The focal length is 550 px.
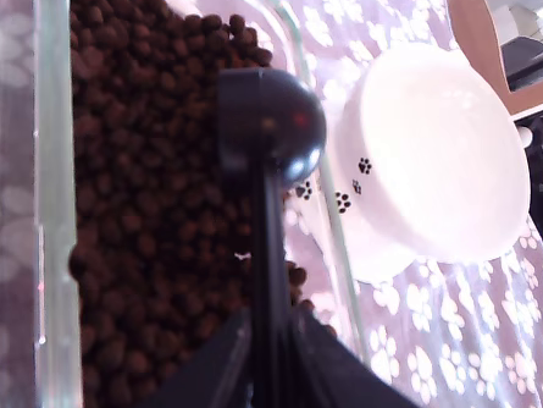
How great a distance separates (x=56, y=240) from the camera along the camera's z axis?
0.127 meters

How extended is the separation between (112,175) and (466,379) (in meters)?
0.316

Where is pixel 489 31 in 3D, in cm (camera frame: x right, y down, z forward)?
(27.6, -21.8, 71.2)

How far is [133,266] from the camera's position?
0.533 ft

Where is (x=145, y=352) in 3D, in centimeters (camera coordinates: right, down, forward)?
(-3.5, 4.2, 15.4)

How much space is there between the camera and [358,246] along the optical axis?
1.039ft

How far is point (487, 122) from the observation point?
0.349 m

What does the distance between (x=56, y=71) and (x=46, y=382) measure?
7.7cm

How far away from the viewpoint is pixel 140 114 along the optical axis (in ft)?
0.611

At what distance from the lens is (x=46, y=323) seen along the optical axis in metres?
0.120

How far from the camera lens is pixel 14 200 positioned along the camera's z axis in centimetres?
17.8

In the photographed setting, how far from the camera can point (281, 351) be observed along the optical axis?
0.374ft

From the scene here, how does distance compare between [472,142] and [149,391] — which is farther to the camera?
[472,142]

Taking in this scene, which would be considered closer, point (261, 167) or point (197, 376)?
point (197, 376)

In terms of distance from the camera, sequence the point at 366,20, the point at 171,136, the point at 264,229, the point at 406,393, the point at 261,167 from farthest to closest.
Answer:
the point at 366,20, the point at 406,393, the point at 171,136, the point at 261,167, the point at 264,229

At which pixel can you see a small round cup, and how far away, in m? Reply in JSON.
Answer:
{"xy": [267, 123], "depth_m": 0.162}

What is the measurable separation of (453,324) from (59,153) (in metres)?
0.342

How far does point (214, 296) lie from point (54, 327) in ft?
0.216
